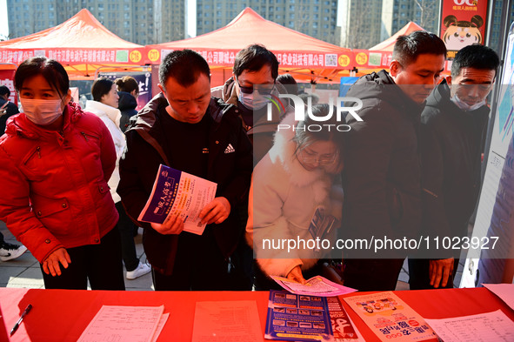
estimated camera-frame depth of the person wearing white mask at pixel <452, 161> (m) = 1.8
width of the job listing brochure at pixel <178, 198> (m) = 0.2
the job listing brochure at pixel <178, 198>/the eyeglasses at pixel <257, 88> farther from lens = eyeglasses
